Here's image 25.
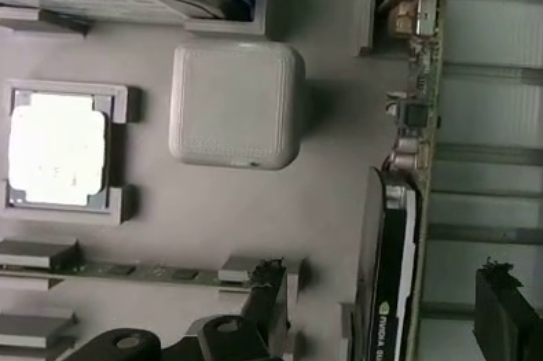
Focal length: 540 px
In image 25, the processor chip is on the left.
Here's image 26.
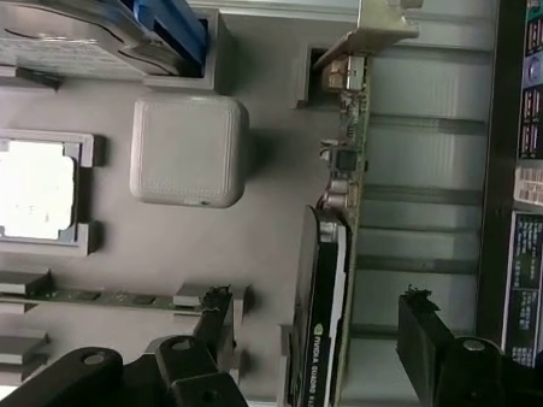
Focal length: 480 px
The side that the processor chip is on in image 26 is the left.
